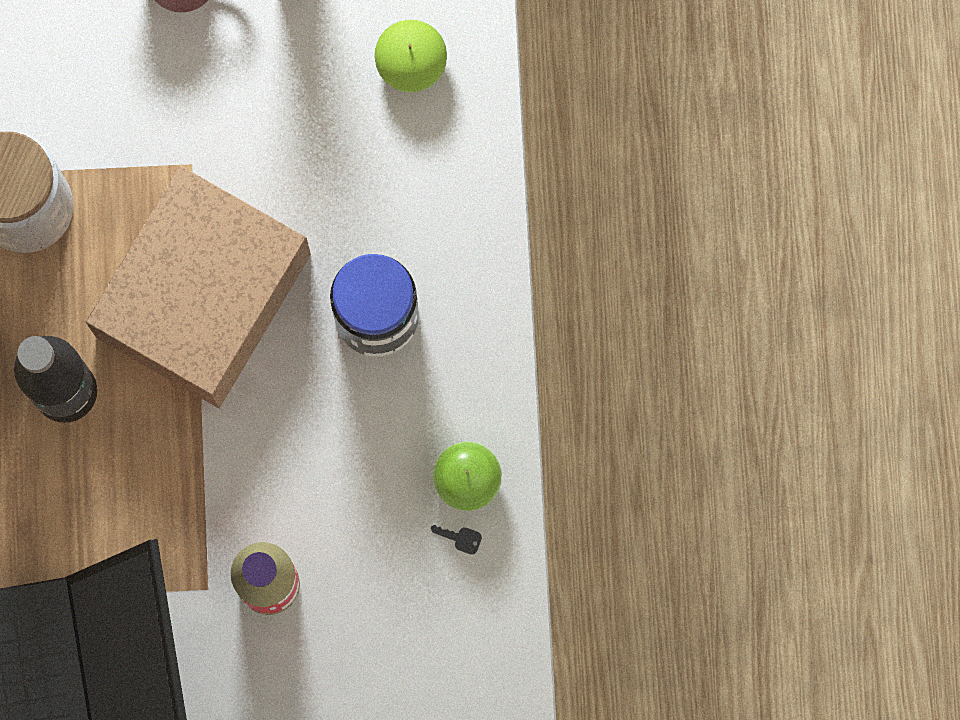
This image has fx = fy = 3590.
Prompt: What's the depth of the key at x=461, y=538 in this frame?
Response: It's 333 cm away.

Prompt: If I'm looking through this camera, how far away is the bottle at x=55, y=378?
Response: About 318 cm.

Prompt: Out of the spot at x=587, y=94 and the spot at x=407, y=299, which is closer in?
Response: It looks like the spot at x=407, y=299 is nearer.

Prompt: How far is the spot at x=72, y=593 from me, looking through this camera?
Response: I'd estimate 330 cm.

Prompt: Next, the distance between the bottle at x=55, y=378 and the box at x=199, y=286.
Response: I get 17 cm.

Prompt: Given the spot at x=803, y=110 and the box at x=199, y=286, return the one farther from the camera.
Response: It's the spot at x=803, y=110.

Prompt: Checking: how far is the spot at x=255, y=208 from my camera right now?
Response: That's 328 cm.

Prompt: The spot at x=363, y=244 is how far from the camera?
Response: 337 cm.

